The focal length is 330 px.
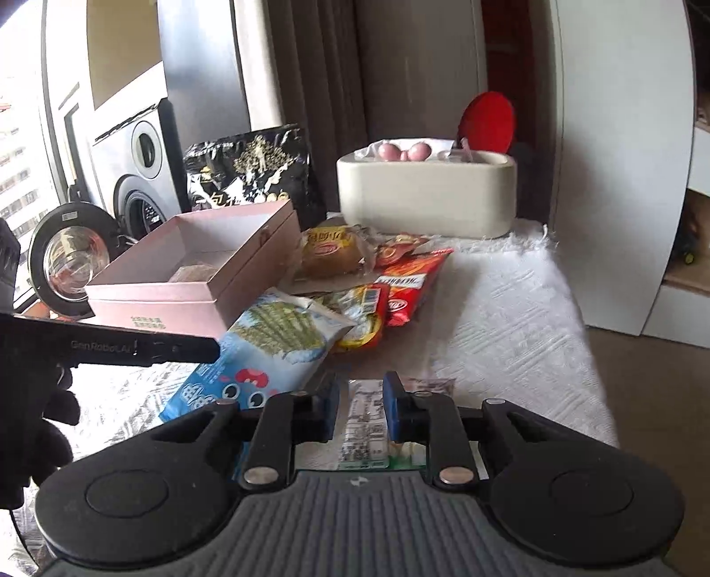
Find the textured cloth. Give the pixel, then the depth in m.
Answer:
[502,320], 0.268 m

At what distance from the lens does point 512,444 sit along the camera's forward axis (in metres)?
0.062

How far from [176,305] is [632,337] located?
130.7cm

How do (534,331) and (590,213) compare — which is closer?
(534,331)

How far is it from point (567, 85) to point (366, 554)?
99.7 centimetres

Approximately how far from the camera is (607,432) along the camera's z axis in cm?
16.0

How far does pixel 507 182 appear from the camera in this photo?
354 millimetres

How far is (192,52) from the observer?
0.529m

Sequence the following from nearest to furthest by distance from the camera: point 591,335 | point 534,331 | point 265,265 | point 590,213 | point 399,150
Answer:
point 534,331 < point 265,265 < point 399,150 < point 590,213 < point 591,335

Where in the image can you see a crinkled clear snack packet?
(366, 422)

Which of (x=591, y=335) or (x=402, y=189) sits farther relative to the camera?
(x=591, y=335)

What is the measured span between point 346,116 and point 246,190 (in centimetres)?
34.9

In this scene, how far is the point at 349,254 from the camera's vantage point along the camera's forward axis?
13.34 inches

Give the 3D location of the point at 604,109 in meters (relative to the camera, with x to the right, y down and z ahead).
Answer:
(0.651, -0.508, 0.585)

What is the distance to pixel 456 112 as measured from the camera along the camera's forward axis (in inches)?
26.91

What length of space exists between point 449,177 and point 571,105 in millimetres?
653

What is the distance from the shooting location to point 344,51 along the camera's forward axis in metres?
0.601

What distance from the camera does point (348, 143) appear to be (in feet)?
2.276

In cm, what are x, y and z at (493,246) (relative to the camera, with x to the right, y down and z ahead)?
(16.1, -6.5, 37.1)
